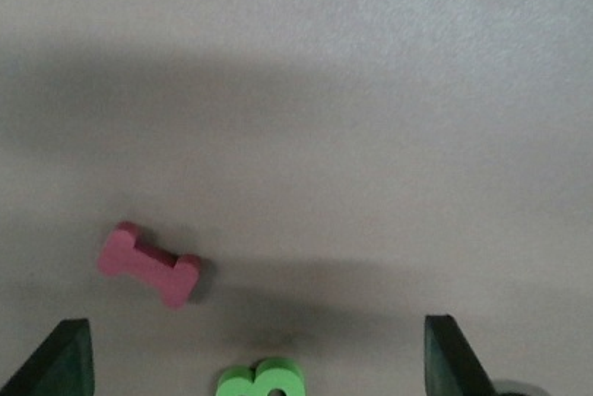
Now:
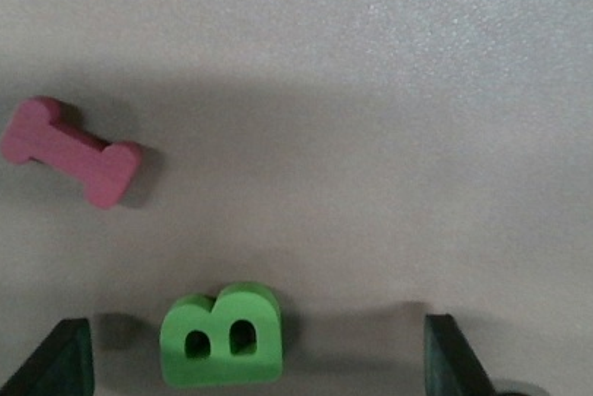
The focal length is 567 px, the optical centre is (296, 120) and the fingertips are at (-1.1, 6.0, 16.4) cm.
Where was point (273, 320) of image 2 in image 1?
[299, 387]
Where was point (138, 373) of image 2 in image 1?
out of view
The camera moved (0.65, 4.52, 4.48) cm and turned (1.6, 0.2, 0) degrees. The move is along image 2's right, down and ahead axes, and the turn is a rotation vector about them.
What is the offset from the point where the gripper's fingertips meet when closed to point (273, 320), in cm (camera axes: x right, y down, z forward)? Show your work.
Match in image 1: (299, 387)
Lens distortion: small
Corrected for the turn = (299, 387) rotated by (-1.6, -0.2, 0) degrees = (297, 407)
Disparity in y = 407 − 320 = 87 px
Pixels from centre = 407 − 120 = 287 px
Depth = (focal length × move down − pixels from centre × move ahead) ÷ disparity = (567 × 4.52 − 287 × 4.48) ÷ 87 = (2562.84 − 1285.76) ÷ 87 = 1277.08 ÷ 87 = 14.7 cm
Right of the camera = (x − centre x) × depth ÷ focal length = (273 − 296) × 14.7 ÷ 567 = -0.6 cm
Down from the camera = (y − centre y) × depth ÷ focal length = (320 − 120) × 14.7 ÷ 567 = 5.2 cm
Offset = (right, down, depth) − fingertips = (-0.6, 5.2, 14.7) − (-1.1, 6.0, 16.4) = (0.5, -0.8, -1.7) cm
Between the fingers? yes
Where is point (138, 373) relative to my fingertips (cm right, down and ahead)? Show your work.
Match in image 1: out of view, so can't triangulate
Depth ≈ 15.1 cm
Right of the camera = (x − centre x) × depth ÷ focal length = (138 − 296) × 15.1 ÷ 567 = -4.2 cm
Down from the camera = (y − centre y) × depth ÷ focal length = (373 − 120) × 15.1 ÷ 567 = 6.7 cm
Offset = (right, down, depth) − fingertips = (-4.2, 6.7, 15.1) − (-1.1, 6.0, 16.4) = (-3.1, 0.7, -1.3) cm
Between the fingers? maybe
